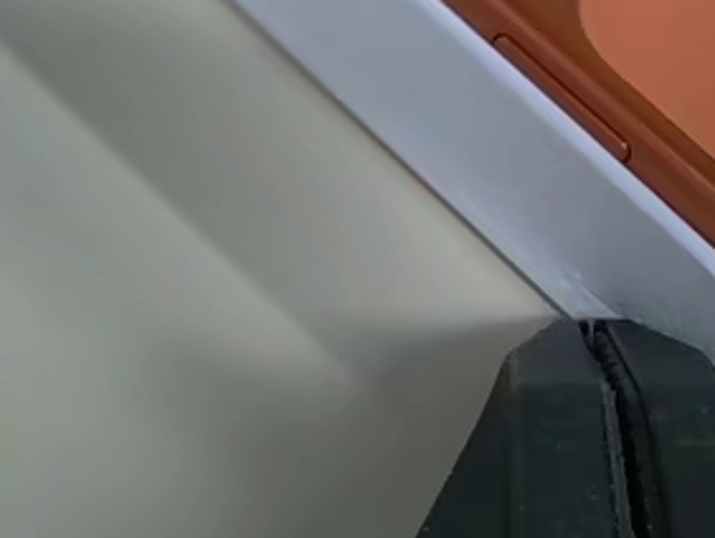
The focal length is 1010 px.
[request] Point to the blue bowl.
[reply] I can't tell, because I don't see any blue bowl.
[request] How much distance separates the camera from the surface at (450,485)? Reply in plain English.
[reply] The estimated depth of the surface at (450,485) from the camera is 0.072 m.
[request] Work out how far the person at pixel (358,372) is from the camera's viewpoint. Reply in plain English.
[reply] I don't see the person anywhere in the frame.
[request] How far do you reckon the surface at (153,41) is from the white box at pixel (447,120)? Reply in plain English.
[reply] Straight-line distance, the surface at (153,41) to the white box at pixel (447,120): 0.033 m.
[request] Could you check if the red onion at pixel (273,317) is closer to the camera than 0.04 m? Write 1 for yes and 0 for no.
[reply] I can't see the red onion here.
